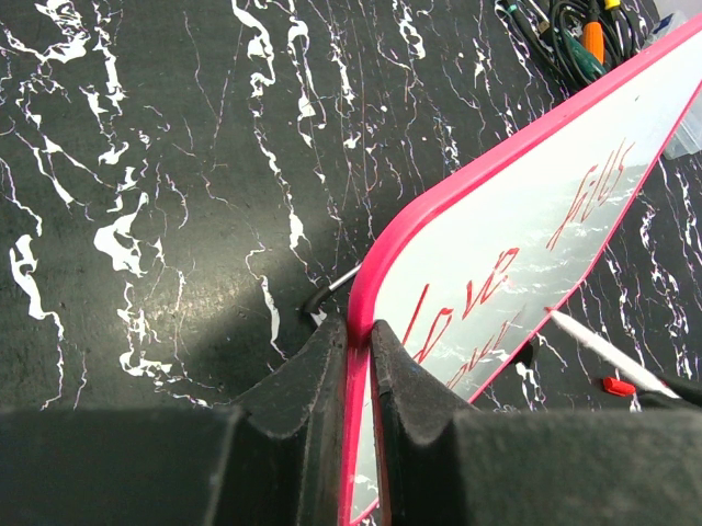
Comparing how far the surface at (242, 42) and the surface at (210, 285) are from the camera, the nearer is the surface at (210, 285).
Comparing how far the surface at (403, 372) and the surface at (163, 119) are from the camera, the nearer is the surface at (403, 372).
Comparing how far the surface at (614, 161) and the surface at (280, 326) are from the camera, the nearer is the surface at (614, 161).
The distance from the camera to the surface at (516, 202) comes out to 17.6 cm.
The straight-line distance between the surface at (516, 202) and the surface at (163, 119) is 27.0 cm.
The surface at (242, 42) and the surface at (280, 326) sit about 23.2 cm from each other.
